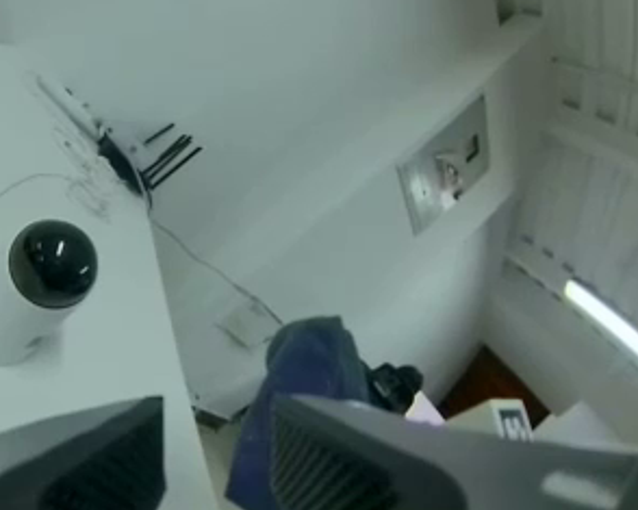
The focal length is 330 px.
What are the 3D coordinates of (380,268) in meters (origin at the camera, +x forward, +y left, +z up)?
(1.690, -0.304, -0.064)

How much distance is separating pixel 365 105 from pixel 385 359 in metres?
1.869

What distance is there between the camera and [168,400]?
13.73 inches

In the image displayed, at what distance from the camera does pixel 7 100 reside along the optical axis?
1.230 ft

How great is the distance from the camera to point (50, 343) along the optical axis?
22.1 cm

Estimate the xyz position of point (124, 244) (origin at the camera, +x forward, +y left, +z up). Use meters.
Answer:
(0.522, 0.347, 0.018)

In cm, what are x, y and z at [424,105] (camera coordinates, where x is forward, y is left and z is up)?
(139.8, -47.9, 62.7)

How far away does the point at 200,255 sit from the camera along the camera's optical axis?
1254 mm

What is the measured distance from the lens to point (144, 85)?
874 mm

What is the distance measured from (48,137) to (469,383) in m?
4.684

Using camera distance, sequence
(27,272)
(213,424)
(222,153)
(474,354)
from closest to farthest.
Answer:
(27,272), (222,153), (213,424), (474,354)

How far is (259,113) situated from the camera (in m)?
1.141

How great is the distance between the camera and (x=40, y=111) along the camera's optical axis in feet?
1.610

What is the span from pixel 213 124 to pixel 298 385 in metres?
1.103

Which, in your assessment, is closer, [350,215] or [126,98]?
[126,98]

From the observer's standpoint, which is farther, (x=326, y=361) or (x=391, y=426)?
(x=326, y=361)

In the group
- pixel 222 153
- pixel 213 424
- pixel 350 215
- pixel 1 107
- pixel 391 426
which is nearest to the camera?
pixel 391 426

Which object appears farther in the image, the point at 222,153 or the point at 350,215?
the point at 350,215

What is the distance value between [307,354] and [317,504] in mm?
104

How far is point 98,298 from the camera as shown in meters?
0.342

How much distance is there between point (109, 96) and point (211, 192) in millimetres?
518

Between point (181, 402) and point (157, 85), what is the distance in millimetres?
979

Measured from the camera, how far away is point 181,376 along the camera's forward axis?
1.370 ft
